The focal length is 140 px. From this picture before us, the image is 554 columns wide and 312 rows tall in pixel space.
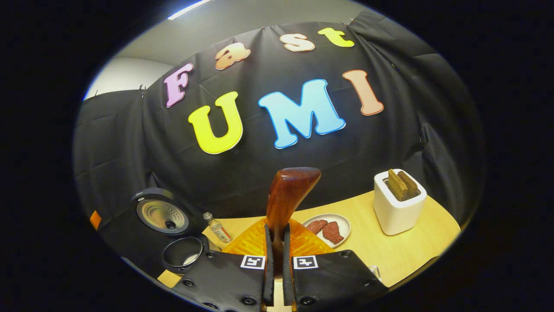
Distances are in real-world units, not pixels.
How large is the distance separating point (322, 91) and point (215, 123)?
1.968ft

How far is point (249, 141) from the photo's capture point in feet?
2.244

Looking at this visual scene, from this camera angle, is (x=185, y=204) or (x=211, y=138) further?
(x=185, y=204)

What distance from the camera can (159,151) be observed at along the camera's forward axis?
30.06 inches

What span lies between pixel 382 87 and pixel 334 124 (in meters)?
0.452

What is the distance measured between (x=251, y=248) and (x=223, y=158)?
0.699 m

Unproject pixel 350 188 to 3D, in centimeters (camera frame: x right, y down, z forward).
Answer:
(39.3, 18.1, 66.3)

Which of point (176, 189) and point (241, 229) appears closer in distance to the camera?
point (241, 229)

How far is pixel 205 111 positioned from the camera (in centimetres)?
66.7

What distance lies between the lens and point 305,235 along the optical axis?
96mm

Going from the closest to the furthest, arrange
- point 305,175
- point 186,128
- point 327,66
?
point 305,175 → point 327,66 → point 186,128

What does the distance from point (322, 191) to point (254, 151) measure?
0.420m

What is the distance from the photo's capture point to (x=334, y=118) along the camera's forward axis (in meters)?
0.607

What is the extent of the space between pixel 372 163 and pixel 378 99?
404mm

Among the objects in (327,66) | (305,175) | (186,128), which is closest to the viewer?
(305,175)

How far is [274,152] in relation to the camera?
67.8 cm

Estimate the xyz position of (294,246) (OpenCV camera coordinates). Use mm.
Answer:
(13, 73, 81)

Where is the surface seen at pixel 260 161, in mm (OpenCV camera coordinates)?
(-87, 15, 696)

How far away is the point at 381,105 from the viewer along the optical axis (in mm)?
550

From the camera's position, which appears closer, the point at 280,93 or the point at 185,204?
the point at 280,93

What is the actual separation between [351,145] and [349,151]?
0.030 metres

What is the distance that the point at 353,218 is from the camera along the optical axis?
440 millimetres

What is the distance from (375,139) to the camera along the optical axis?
0.593 metres
